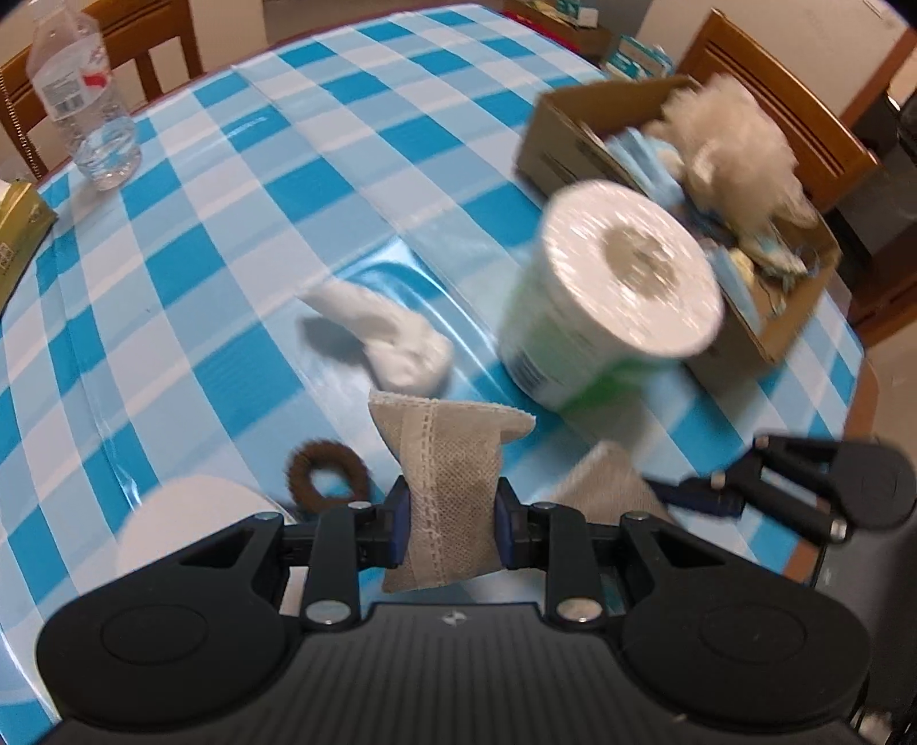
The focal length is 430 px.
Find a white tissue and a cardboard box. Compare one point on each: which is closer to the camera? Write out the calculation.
White tissue: pixel (408, 355), depth ≈ 23.3 cm
Cardboard box: pixel (559, 153), depth ≈ 27.7 cm
Compare the depths: 23.3 < 27.7
Closer: white tissue
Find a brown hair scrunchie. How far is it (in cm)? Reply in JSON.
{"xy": [320, 454], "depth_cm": 22.5}
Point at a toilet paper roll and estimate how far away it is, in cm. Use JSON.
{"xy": [616, 295], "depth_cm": 17.8}
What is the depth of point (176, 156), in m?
0.298
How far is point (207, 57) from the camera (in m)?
1.246
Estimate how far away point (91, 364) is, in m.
0.228
